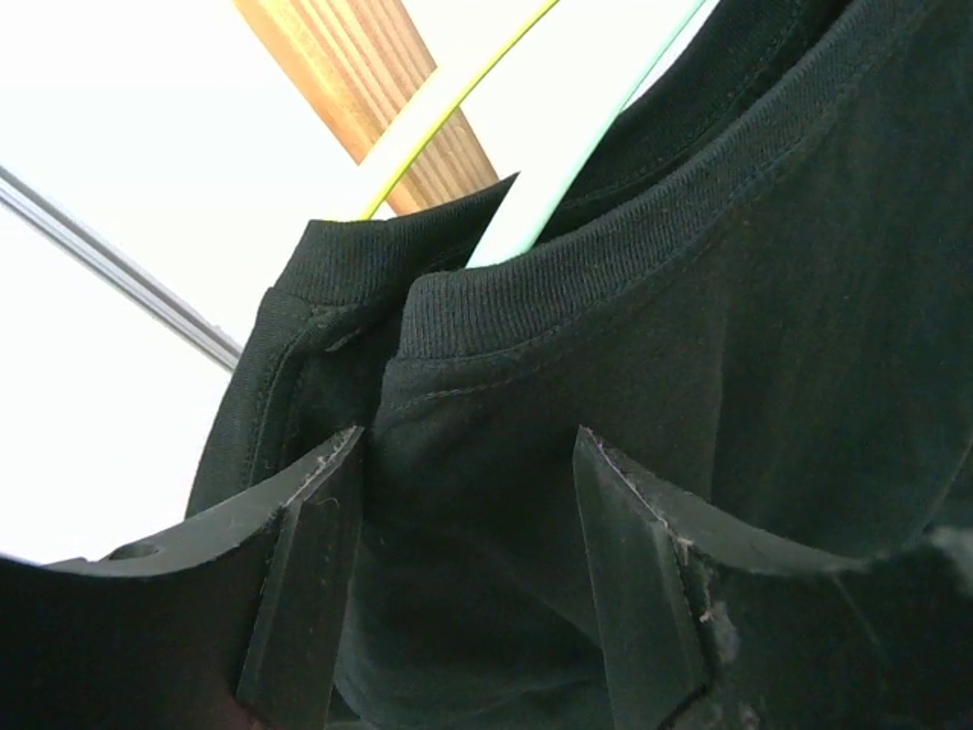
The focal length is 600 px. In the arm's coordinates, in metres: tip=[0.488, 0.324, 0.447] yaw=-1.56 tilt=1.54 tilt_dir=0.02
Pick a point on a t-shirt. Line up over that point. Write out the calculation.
T-shirt: pixel (745, 168)
Going straight down, the gripper lands at: (469, 443)
Gap right in the picture ≈ 0.076 m
Gap up in the picture ≈ 0.031 m
Picture right, in the arm's axes = (cos(yaw), sin(yaw)) = (cos(-1.56), sin(-1.56)) = (0.011, -1.000)
Picture up, in the arm's axes = (-sin(yaw), cos(yaw)) = (1.000, 0.011)
Move = gap right · picture right + gap up · picture up = 0.076 · (0.011, -1.000) + 0.031 · (1.000, 0.011) = (0.032, -0.076) m
Goal = tip + move = (0.488, 0.324) + (0.032, -0.076) = (0.520, 0.248) m
Length of the move = √(0.032² + (-0.076)²) = 0.082 m
Lined up before moving (within 0.02 m)? 0.082 ≥ 0.02, so no
